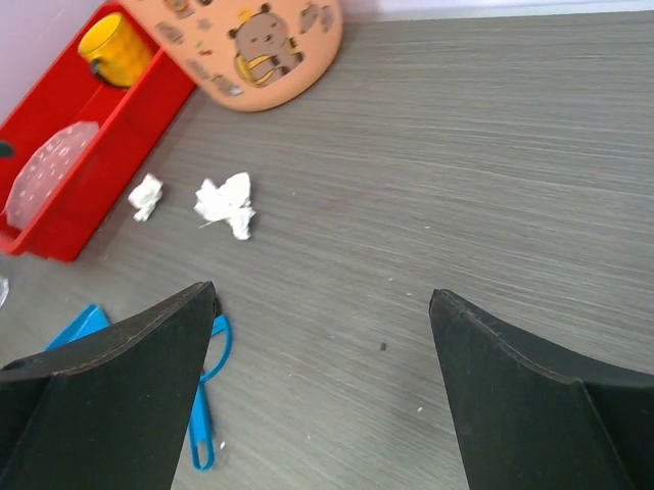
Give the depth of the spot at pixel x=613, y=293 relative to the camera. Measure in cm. About 27.8 cm
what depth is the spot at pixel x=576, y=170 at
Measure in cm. About 32.5 cm
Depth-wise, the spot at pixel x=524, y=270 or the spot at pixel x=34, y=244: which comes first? The spot at pixel x=524, y=270
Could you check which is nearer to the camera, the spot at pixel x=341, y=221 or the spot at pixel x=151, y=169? The spot at pixel x=341, y=221
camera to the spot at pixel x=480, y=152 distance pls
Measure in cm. About 36.7 cm
